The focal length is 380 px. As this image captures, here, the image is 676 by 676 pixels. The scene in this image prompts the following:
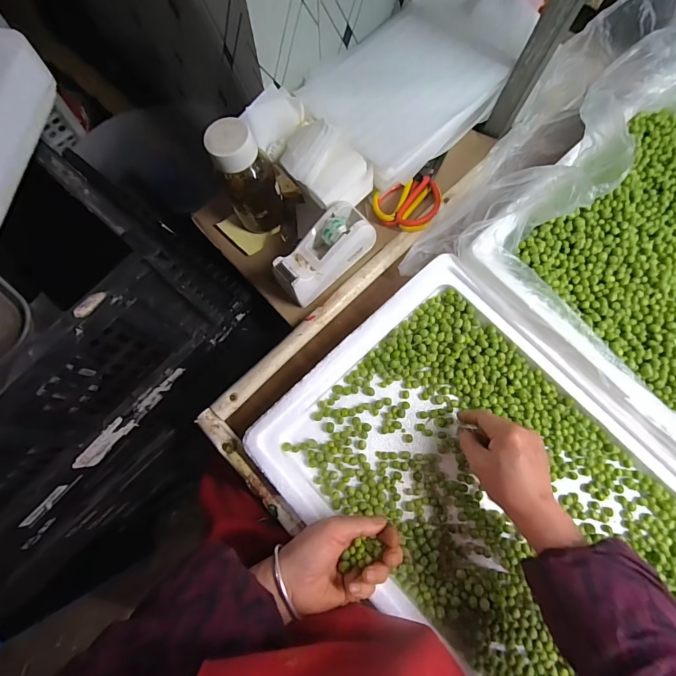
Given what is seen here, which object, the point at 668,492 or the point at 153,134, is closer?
the point at 668,492

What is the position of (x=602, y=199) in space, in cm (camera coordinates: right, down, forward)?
(36.6, -19.1, 52.1)

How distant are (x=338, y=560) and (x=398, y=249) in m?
0.384

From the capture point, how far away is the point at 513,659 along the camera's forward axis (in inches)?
15.97

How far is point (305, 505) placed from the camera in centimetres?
42.2

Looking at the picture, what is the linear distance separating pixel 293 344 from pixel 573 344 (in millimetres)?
340

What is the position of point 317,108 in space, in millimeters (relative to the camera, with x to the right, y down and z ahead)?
(-26, -296, 487)

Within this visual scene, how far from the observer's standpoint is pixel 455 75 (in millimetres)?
509

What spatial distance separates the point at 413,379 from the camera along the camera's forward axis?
47.8cm

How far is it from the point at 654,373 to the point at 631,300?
0.096m

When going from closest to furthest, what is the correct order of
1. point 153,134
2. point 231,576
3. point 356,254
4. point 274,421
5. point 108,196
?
point 231,576 → point 274,421 → point 356,254 → point 108,196 → point 153,134

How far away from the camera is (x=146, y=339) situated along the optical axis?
40.2 cm

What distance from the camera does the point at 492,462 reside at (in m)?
0.371

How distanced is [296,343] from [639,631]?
0.405m

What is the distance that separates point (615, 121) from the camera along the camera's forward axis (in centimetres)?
45.9

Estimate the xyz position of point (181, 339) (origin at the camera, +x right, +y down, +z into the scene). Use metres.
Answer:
(-0.189, 0.002, 0.455)

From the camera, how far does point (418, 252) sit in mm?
516

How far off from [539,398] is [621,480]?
13.3 cm

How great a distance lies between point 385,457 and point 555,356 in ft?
0.803

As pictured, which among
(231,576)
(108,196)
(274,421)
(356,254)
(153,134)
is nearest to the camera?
(231,576)

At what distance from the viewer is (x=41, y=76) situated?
1.052ft

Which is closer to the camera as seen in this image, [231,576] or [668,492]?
[231,576]

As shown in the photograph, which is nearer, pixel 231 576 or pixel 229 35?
pixel 231 576
